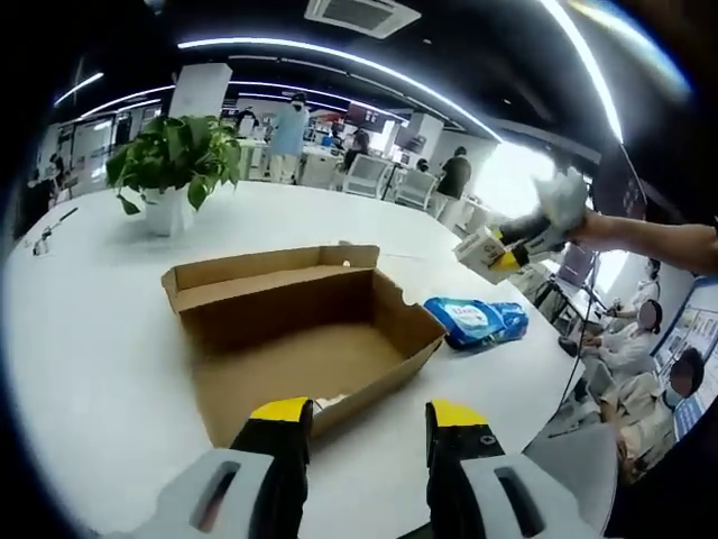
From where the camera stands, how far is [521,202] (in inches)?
146.77

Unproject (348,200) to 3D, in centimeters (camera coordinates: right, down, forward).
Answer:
(-9.5, -40.6, 98.7)

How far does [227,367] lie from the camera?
244 mm

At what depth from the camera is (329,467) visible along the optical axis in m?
0.20

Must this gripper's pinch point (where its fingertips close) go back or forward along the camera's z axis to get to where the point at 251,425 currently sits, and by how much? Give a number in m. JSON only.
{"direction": "back", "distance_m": 0.051}

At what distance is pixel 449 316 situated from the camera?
1.381 feet

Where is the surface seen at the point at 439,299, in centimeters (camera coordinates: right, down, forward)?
(14.0, 1.4, 46.3)

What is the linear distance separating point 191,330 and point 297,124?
2698 mm

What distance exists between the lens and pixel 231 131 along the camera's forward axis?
405 millimetres

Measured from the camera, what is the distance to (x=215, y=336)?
23.3cm

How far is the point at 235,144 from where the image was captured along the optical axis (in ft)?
1.43

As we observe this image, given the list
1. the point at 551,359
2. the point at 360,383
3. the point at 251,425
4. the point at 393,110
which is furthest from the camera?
the point at 393,110

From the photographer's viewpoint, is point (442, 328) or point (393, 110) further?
point (393, 110)

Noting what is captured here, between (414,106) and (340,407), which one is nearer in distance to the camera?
(340,407)

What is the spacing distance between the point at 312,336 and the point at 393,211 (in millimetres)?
875

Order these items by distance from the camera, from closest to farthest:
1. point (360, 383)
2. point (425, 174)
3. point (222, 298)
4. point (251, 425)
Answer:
1. point (251, 425)
2. point (222, 298)
3. point (360, 383)
4. point (425, 174)

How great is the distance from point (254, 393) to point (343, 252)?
28.8 cm

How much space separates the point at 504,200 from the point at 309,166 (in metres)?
3.79

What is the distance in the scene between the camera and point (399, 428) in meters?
0.26

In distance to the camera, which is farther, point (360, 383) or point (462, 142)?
point (462, 142)

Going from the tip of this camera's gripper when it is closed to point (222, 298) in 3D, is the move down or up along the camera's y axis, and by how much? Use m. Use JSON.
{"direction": "up", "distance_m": 0.044}

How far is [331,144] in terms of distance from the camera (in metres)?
4.26

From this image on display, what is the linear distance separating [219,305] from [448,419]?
24.0cm

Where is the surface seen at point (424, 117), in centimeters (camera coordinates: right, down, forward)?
(130.3, -416.4, 438.7)

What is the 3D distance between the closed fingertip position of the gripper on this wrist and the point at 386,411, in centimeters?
18.4

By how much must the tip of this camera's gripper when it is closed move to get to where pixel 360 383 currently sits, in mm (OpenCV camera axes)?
(-9, 69, 171)

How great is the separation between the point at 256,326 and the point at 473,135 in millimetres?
6064
